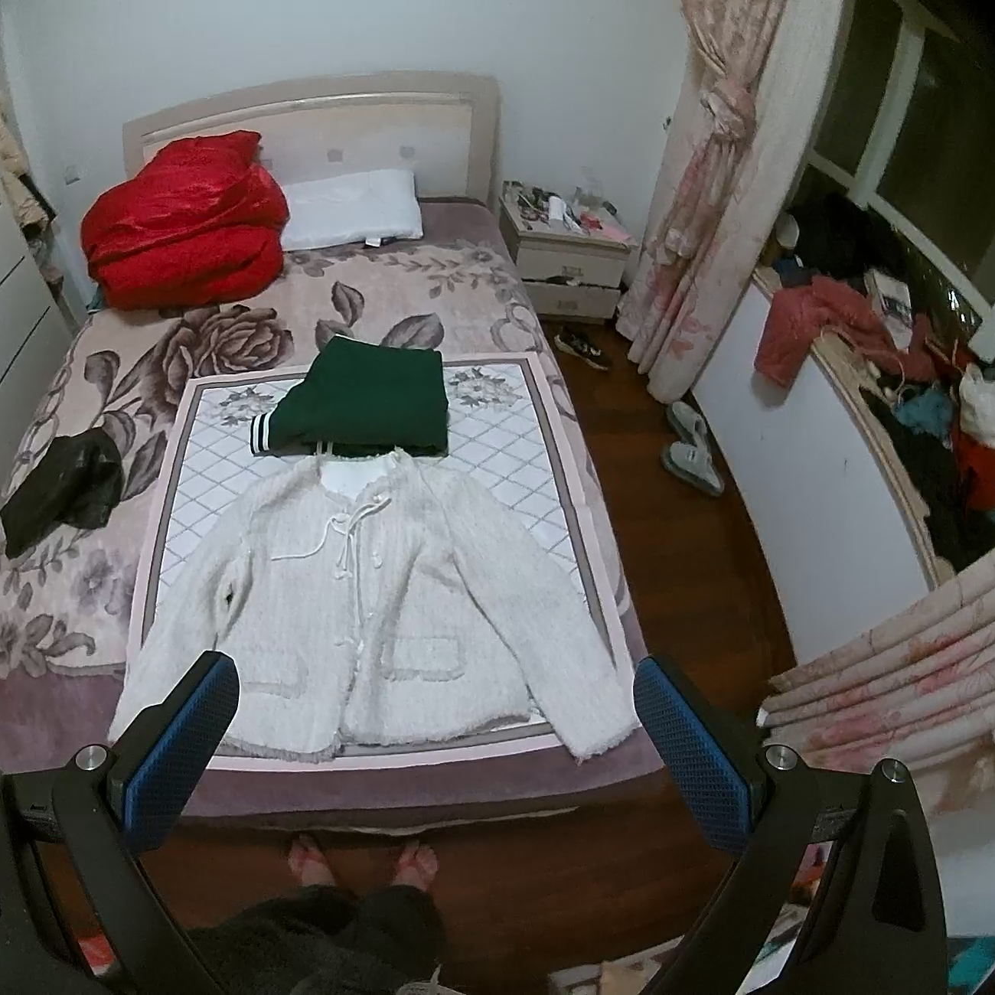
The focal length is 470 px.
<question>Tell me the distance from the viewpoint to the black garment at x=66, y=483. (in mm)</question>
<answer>750 mm</answer>
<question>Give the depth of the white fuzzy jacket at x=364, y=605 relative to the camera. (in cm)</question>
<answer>73.6 cm</answer>
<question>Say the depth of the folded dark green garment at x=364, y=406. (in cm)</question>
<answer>86.1 cm</answer>
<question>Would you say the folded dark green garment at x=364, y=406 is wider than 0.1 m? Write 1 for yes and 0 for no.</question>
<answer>1</answer>
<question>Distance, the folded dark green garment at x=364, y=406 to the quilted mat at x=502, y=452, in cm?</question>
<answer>27.8 cm</answer>
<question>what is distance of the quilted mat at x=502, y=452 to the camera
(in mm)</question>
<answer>902 mm</answer>
